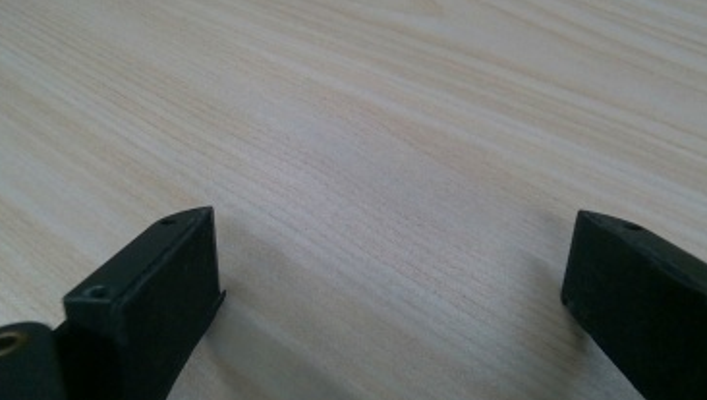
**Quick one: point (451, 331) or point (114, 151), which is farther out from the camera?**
Point (114, 151).

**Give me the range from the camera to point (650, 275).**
Approximately 0.064 m.

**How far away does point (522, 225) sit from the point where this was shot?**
Approximately 0.113 m.

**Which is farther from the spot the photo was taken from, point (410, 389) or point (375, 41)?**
Point (375, 41).

